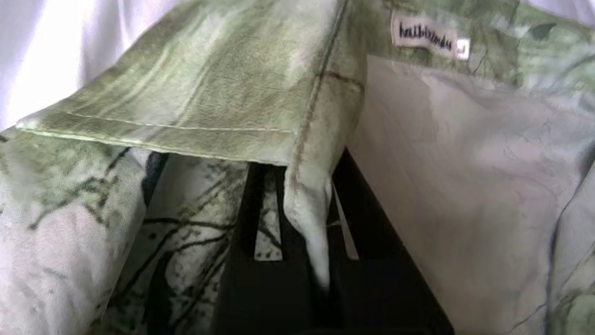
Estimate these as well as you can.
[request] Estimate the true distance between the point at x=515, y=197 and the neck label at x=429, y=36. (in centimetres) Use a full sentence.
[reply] Measured in 3D, the distance from the point at x=515, y=197 to the neck label at x=429, y=36 is 8.7 centimeters.
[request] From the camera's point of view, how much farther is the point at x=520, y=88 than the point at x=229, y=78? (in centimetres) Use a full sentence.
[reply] Relative to the camera, the point at x=520, y=88 is deeper than the point at x=229, y=78 by 11.3 centimeters.
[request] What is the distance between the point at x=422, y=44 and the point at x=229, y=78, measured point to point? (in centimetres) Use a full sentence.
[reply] The point at x=229, y=78 lies at a distance from the point at x=422, y=44 of about 11.5 centimeters.
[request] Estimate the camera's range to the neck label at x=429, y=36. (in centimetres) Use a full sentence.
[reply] The neck label at x=429, y=36 appears at a camera distance of 20.2 centimeters.
